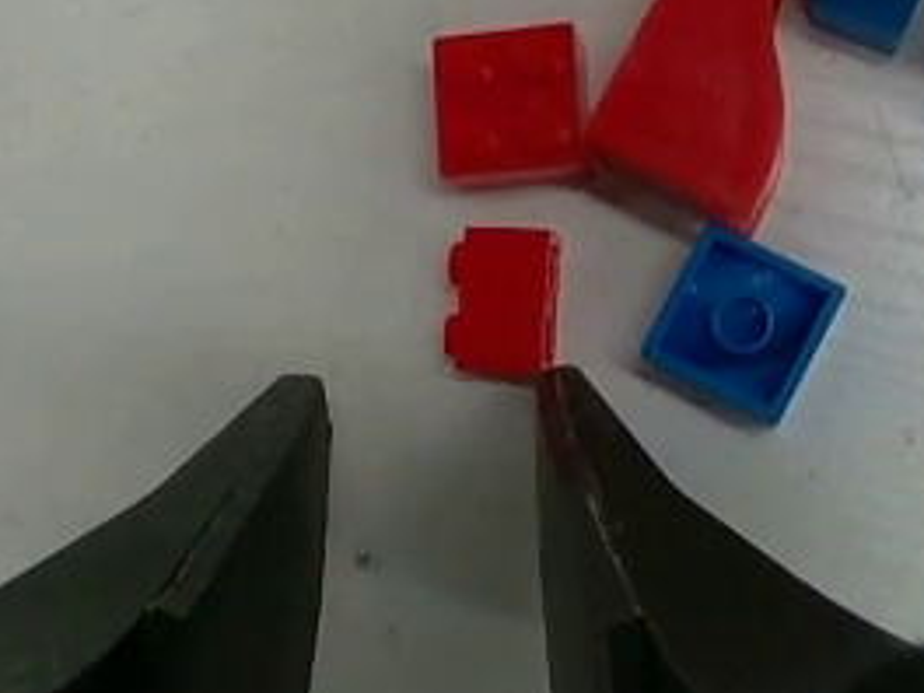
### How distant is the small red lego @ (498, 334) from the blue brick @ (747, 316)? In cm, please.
2.7

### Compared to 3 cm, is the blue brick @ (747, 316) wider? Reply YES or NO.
NO

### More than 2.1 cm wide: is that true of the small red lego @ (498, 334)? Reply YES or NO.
NO

